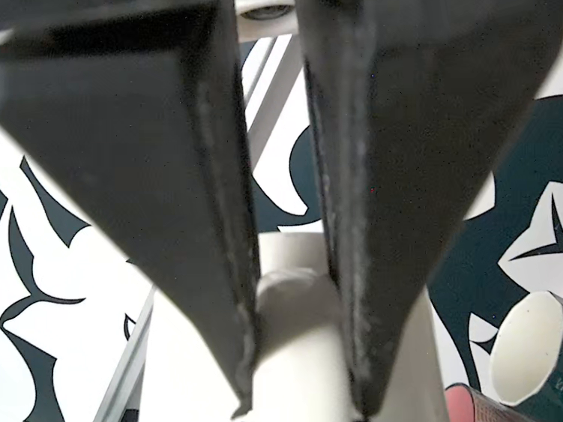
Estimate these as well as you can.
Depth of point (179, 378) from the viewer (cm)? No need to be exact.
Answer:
12 cm from the camera.
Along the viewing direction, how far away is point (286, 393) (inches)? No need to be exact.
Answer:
3 in or so.
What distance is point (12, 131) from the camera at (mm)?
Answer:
About 49 mm.
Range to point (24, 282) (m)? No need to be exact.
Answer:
About 0.68 m.
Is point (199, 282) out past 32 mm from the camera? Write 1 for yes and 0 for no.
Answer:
1
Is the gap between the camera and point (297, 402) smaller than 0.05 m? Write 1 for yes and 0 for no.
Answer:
0
